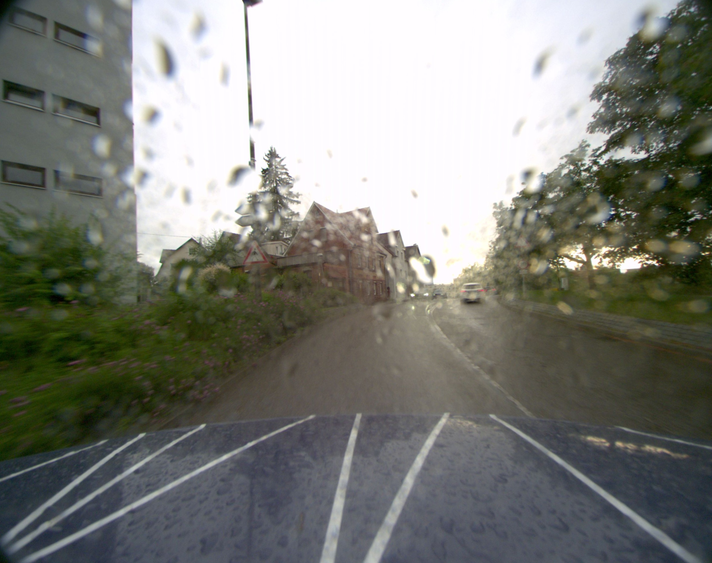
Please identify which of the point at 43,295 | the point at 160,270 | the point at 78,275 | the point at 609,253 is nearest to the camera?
the point at 43,295

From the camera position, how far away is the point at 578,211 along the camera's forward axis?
1210 centimetres

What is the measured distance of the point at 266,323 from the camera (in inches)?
246

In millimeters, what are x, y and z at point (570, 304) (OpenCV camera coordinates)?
(9177, 975, 10922)

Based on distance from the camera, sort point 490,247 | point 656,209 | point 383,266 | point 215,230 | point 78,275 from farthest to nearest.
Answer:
point 383,266 > point 490,247 > point 215,230 > point 656,209 > point 78,275

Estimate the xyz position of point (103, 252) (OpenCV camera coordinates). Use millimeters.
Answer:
(-5409, -621, 5669)

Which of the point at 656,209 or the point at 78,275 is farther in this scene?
the point at 656,209

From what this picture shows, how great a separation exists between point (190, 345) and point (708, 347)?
9.75 meters

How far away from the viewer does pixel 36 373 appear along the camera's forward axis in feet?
10.5

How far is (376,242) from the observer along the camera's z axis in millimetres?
37343

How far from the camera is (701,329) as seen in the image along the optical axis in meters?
5.35

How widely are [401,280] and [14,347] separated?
125ft

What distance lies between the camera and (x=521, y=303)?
14.1m

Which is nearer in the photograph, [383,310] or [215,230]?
[383,310]

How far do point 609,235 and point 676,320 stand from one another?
467cm

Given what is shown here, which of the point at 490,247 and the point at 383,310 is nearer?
the point at 383,310

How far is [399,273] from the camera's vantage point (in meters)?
38.9

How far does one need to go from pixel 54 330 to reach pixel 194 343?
69.7 inches

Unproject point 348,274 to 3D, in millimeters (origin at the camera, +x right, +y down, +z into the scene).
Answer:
(-671, -643, 24279)

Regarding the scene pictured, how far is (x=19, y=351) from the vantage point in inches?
128

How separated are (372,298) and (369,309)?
10.8 metres

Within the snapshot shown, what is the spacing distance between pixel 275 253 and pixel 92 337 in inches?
1162

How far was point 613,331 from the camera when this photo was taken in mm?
6706
